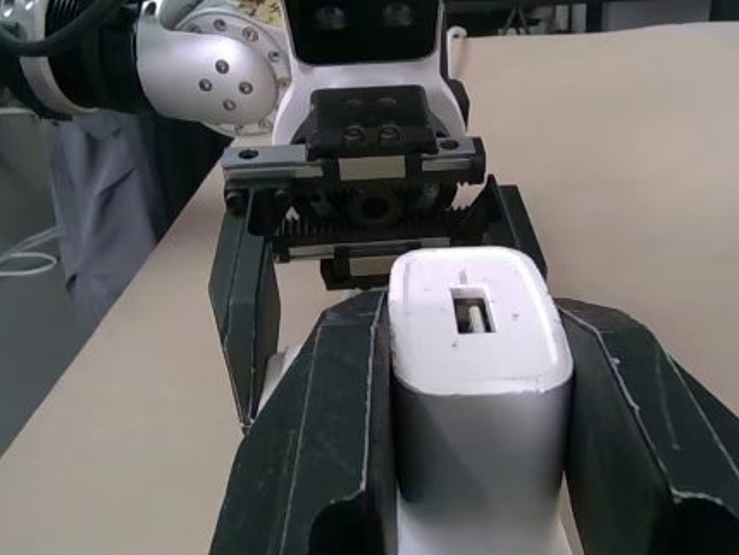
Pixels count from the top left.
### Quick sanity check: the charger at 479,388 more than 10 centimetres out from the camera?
No

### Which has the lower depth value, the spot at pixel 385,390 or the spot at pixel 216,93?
The spot at pixel 385,390

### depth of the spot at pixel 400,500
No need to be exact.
Roughly 9 centimetres

